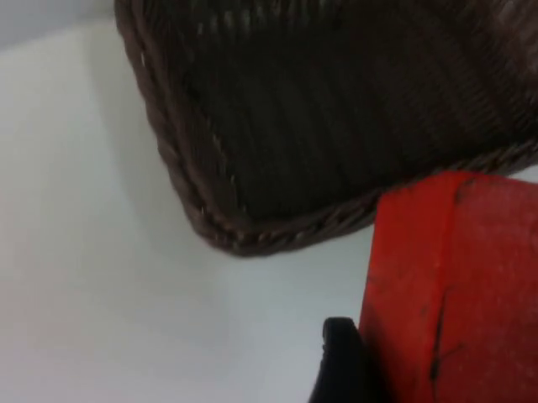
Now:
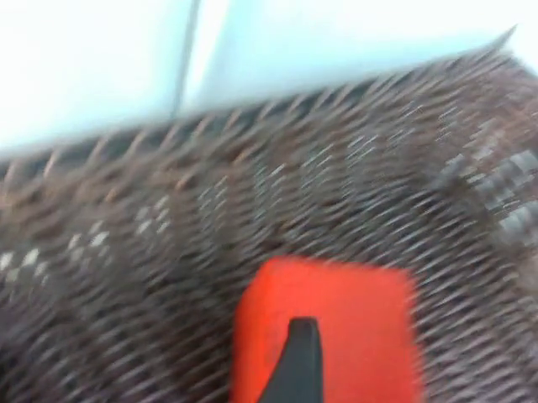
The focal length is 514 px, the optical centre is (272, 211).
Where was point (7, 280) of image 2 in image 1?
[192, 26]
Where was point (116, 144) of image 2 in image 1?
out of view
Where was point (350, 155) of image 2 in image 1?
out of view
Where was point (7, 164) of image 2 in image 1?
out of view
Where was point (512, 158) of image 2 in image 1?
out of view
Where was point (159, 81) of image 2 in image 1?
out of view
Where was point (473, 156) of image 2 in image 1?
out of view
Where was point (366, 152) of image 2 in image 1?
out of view
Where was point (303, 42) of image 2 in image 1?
out of view
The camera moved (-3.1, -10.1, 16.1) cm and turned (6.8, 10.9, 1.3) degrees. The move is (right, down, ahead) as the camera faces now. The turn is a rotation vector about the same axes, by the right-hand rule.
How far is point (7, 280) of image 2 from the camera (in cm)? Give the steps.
In image 1: (192, 26)
Lens distortion: small
With the camera's turn undone = (192, 26) rotated by (-6.8, -10.9, -1.3) degrees = (89, 88)
Parallax in y = 88 - 280 = -192 px
Pixels from centre = 88 - 211 = -123 px
Depth = (focal length · move down - pixels from centre · move ahead) / parallax = (514 · (-10.1) - (-123) · 16.1) / (-192) = (-5191.4 - (-1980.3)) / (-192) = -3211.1 / (-192) = 16.7 cm
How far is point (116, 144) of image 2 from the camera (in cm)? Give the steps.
In image 1: out of view, so can't triangulate
Estimated depth ≈ 16.6 cm
